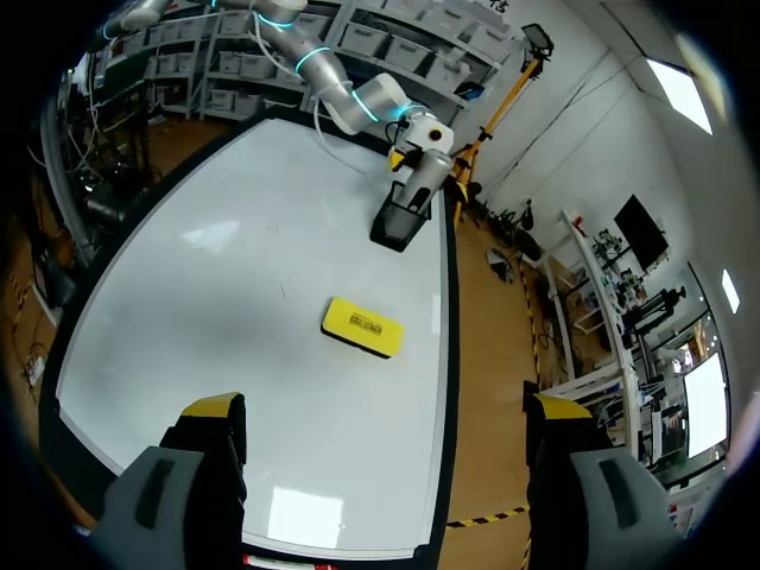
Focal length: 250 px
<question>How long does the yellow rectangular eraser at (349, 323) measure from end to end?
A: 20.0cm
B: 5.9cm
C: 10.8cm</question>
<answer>C</answer>
